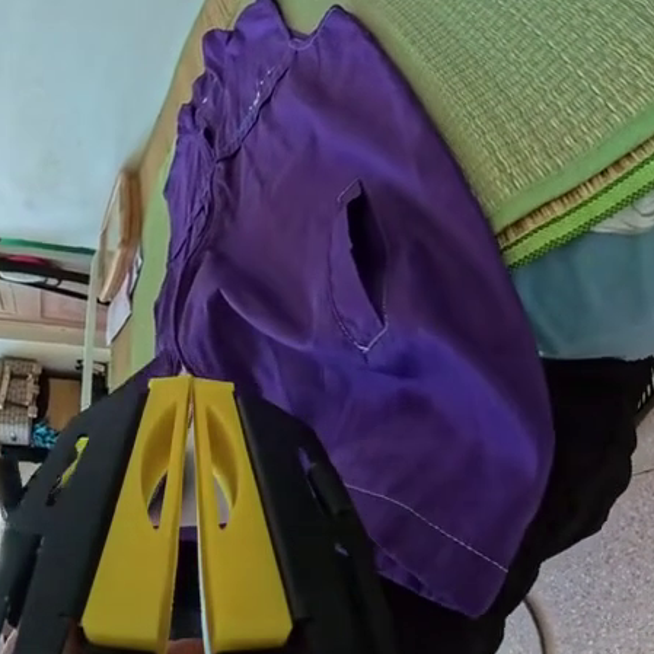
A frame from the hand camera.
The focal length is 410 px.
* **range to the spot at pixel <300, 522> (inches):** 2.9
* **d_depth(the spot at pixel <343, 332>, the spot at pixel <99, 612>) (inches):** 7.4
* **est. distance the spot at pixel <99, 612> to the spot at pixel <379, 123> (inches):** 12.7
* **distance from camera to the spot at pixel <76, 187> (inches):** 47.1
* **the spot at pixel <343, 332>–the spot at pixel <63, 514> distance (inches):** 7.4
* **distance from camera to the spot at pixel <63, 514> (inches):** 2.3
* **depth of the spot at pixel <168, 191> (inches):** 32.5
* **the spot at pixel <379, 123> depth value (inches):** 11.5
